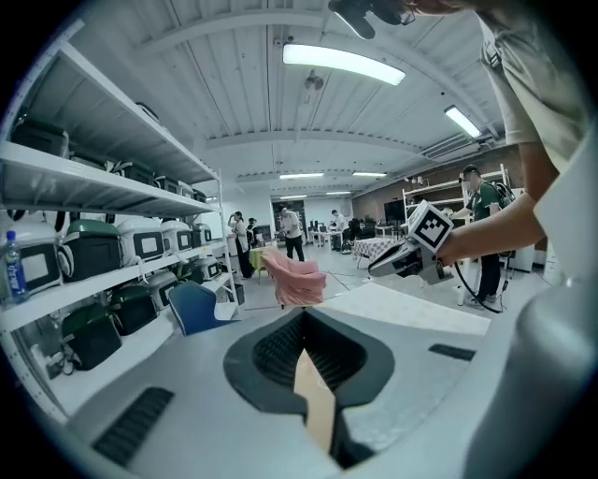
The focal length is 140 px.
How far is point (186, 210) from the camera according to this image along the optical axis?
121.5cm

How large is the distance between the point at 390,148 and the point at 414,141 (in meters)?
0.77

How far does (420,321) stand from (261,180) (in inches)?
185.69

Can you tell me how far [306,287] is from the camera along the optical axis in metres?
1.45

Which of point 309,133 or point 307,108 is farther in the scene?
point 309,133

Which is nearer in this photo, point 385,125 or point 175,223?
point 175,223

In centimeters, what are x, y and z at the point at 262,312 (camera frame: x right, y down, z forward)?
(-54.3, 106.5, 185.4)

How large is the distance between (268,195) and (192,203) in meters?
4.39

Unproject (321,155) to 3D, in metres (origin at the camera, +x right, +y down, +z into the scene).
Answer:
(0.577, -2.167, 3.397)

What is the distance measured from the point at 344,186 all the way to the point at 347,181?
0.22 m

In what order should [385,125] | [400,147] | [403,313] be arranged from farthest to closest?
1. [400,147]
2. [385,125]
3. [403,313]

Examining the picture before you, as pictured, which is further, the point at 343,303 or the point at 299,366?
the point at 343,303

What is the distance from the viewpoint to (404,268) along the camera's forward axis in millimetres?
253

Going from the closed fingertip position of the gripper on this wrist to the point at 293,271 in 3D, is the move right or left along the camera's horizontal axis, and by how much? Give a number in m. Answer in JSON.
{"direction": "left", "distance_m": 0.092}

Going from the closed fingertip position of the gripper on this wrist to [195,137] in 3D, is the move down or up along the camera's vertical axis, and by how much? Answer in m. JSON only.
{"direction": "up", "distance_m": 1.645}

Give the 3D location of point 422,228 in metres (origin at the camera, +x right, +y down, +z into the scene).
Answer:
(0.222, -0.016, 0.208)

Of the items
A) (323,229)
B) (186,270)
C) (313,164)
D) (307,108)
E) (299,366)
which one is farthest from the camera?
(323,229)

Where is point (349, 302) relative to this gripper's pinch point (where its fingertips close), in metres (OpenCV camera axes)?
(0.214, 0.236, 0.468)

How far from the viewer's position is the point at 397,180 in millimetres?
4325

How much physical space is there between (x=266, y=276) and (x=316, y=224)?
2982 mm

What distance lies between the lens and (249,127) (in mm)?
2017

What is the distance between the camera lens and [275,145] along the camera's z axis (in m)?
2.70

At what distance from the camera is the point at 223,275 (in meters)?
1.67

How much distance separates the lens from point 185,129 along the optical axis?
53.97 inches

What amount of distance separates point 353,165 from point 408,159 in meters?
1.75

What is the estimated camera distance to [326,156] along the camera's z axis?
3.45 metres

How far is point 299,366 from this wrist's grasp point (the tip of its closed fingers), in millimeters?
345
